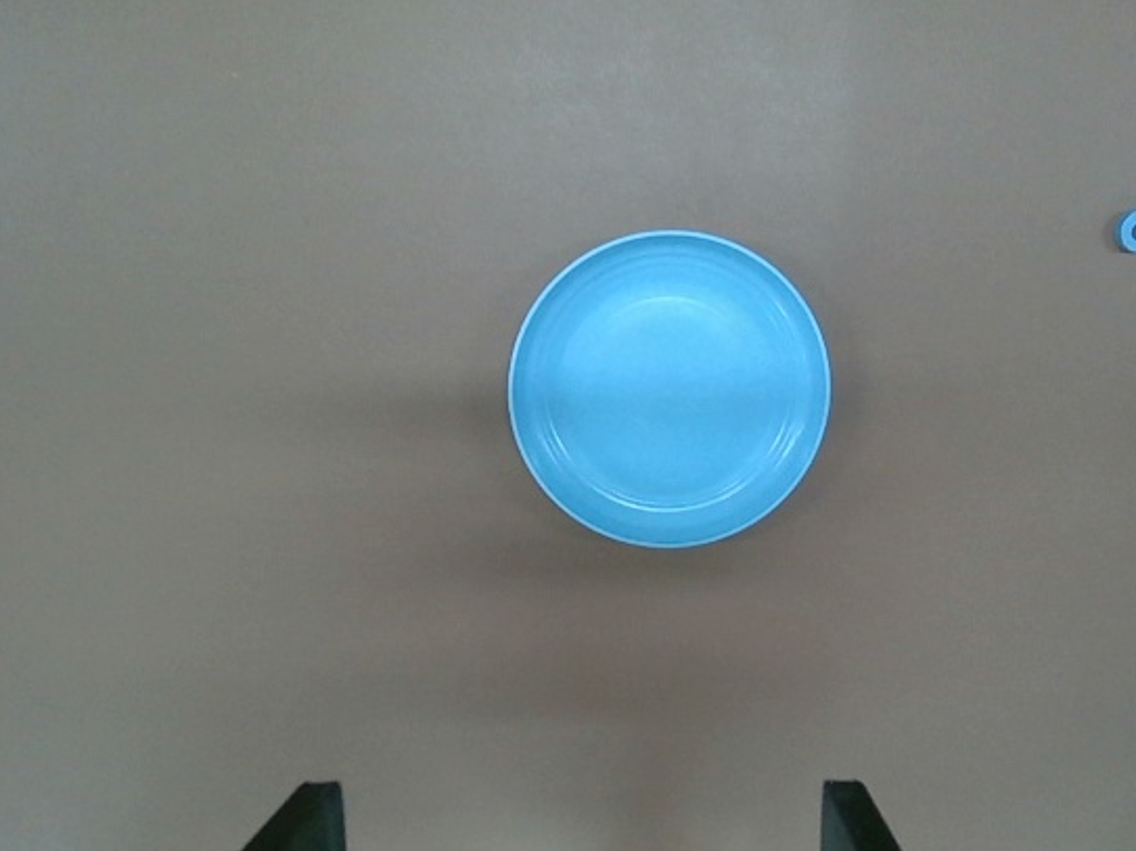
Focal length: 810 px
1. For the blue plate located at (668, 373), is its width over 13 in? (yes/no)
No.
